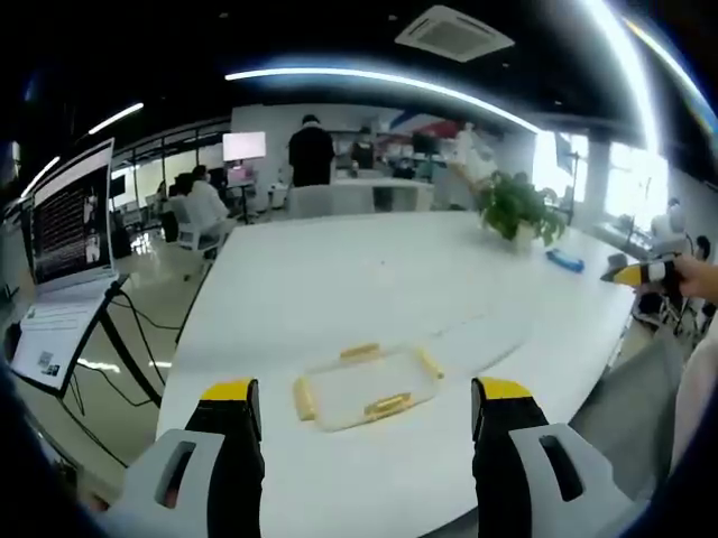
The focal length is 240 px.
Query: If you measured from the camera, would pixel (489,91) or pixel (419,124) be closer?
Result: Pixel (489,91)
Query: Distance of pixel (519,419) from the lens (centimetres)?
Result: 6 centimeters
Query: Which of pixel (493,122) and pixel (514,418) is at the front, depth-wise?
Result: Pixel (514,418)
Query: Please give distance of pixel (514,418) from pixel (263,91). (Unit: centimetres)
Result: 537 centimeters
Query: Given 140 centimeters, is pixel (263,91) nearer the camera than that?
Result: Nope
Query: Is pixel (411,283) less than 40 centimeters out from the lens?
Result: Nope
